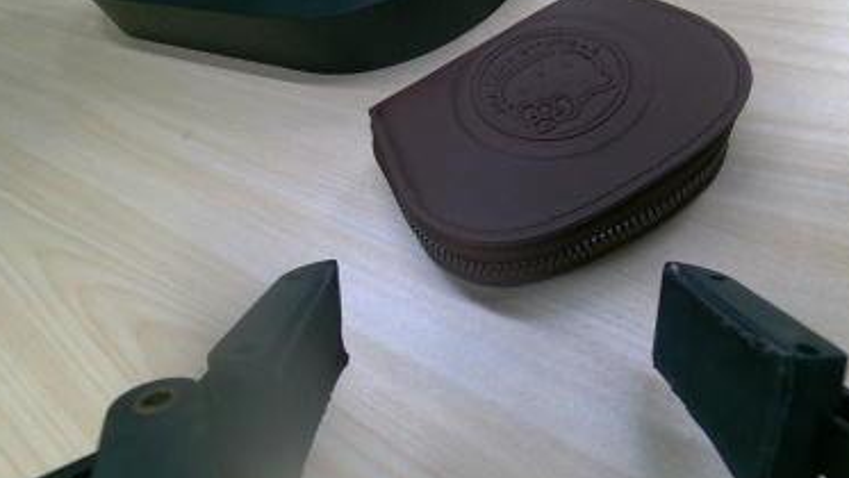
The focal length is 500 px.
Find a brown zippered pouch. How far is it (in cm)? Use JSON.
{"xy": [549, 144], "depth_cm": 13.9}
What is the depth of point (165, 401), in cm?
6.4
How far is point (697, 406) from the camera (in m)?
0.086
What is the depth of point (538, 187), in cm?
13.3
